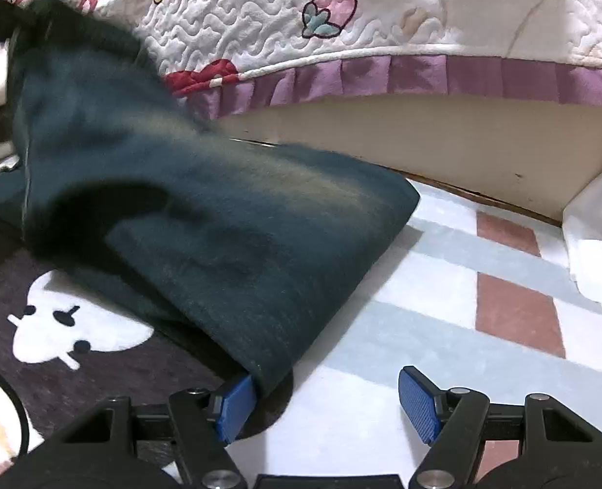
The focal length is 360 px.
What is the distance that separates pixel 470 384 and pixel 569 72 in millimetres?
316

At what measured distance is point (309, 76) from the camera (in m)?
0.404

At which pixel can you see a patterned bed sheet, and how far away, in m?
[429,296], 0.220 m

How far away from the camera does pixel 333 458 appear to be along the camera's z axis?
0.128m

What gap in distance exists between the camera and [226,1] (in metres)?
0.400

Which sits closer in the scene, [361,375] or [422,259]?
[361,375]

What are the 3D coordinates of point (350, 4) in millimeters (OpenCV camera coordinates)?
(50, -277, 348)

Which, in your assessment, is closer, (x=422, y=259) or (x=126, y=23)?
(x=422, y=259)

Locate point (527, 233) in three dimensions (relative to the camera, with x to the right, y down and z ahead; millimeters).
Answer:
(225, -18, 316)

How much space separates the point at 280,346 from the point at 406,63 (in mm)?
334

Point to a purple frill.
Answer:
(429, 77)

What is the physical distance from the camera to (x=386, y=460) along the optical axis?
12.7cm

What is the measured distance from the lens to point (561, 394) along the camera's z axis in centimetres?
15.1

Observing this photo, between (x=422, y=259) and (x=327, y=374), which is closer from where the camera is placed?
(x=327, y=374)

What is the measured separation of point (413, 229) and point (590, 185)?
23.9 centimetres

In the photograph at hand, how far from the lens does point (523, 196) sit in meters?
0.366

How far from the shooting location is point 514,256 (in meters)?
0.274

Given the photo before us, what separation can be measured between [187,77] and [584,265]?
0.544 meters

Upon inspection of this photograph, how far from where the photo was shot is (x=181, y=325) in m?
0.188
